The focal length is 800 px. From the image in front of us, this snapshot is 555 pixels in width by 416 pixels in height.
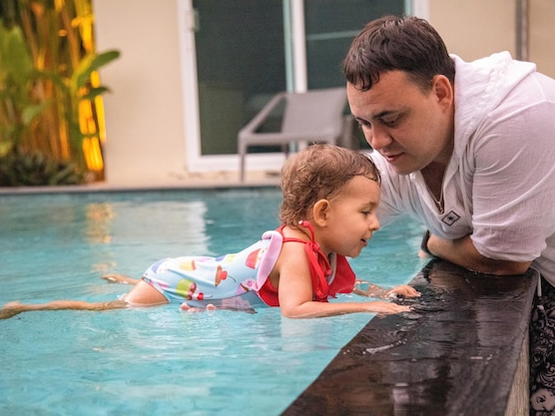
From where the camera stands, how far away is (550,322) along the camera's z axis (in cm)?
277

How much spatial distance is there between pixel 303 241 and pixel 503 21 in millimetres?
7853

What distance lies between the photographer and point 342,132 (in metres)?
9.99

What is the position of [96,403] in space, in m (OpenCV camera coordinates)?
(-0.45, 0.49, 1.98)

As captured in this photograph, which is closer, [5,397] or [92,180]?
[5,397]

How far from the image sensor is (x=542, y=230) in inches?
97.8

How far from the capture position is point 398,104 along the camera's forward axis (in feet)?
7.68

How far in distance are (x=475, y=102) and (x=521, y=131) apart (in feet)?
0.57

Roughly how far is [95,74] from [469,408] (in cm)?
1110

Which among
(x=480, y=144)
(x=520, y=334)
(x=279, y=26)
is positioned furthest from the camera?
(x=279, y=26)

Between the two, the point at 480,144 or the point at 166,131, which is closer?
the point at 480,144

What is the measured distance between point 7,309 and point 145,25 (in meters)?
8.71

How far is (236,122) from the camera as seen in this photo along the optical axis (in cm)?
1139

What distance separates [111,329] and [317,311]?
777 mm

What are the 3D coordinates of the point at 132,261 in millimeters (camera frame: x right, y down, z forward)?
(-862, 320, 4730)

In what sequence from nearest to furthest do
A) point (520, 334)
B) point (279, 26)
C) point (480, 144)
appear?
point (520, 334) < point (480, 144) < point (279, 26)

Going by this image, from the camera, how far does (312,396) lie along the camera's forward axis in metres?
1.60

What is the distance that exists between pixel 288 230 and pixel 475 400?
137cm

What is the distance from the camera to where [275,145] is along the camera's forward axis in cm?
1101

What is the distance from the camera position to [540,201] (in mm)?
2426

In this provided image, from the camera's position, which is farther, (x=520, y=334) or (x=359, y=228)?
(x=359, y=228)

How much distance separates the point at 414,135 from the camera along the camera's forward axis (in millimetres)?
2428

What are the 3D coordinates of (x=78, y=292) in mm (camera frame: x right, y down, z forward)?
(-948, 404, 3791)
